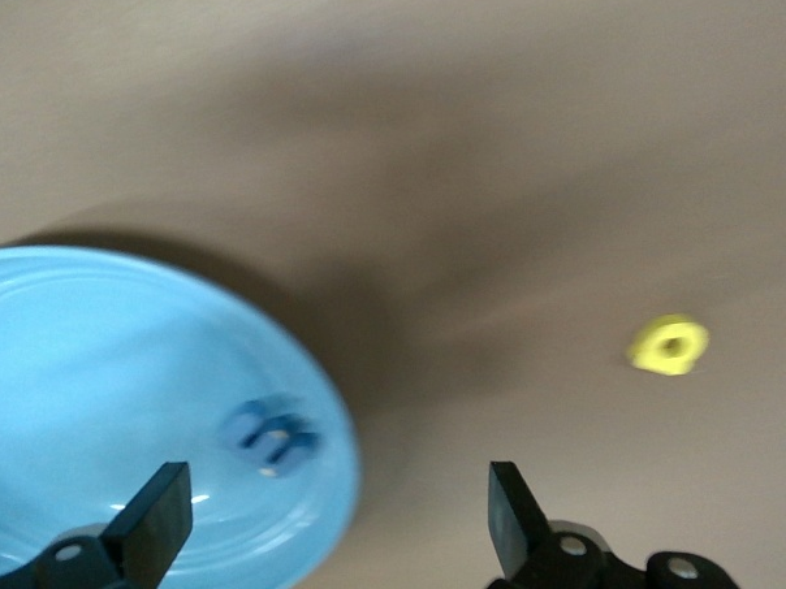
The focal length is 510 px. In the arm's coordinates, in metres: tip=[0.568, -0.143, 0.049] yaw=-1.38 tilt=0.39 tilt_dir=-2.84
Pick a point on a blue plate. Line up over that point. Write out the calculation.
Blue plate: pixel (104, 367)
Going straight down, the gripper lands at: (342, 409)
Offset right in the picture ≈ -0.094 m
Offset up in the picture ≈ 0.011 m
Picture right, in the arm's axes = (cos(yaw), sin(yaw)) = (cos(-1.38), sin(-1.38)) = (0.190, -0.982)
Picture up, in the arm's axes = (-sin(yaw), cos(yaw)) = (0.982, 0.190)
Move = offset right * picture right + offset up * picture up = -0.094 * (0.190, -0.982) + 0.011 * (0.982, 0.190) = (-0.007, 0.094) m
Target = tip + move = (0.568, -0.143) + (-0.007, 0.094) = (0.561, -0.049) m
Length of the move = sqrt((-0.007)^2 + 0.094^2) = 0.094 m
Already lined up (within 0.02 m)? 0.094 >= 0.02, so no
